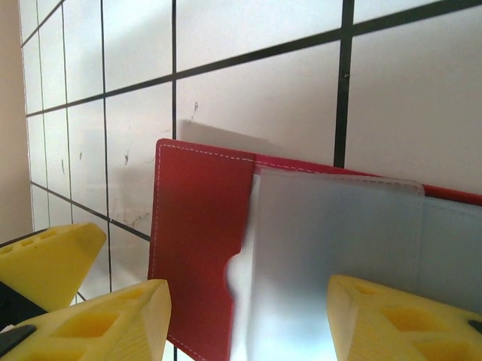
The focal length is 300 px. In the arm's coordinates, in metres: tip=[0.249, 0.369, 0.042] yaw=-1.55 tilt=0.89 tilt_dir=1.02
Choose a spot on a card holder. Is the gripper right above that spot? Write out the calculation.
Card holder: pixel (199, 226)
Where the gripper would land: (292, 275)
Gap right in the image ≈ -0.049 m
Gap up in the image ≈ 0.014 m
Image right, in the arm's axes = (cos(yaw), sin(yaw)) = (cos(-1.55), sin(-1.55)) = (0.021, -1.000)
Image up, in the arm's axes = (-sin(yaw), cos(yaw)) = (1.000, 0.021)
Move = gap right · image right + gap up · image up = -0.049 · (0.021, -1.000) + 0.014 · (1.000, 0.021) = (0.013, 0.049) m
Goal = tip + move = (0.249, 0.369) + (0.013, 0.049) = (0.262, 0.418) m
Distance to move = √(0.013² + 0.049²) = 0.051 m
Lined up (within 0.02 m)? 0.051 ≥ 0.02, so no
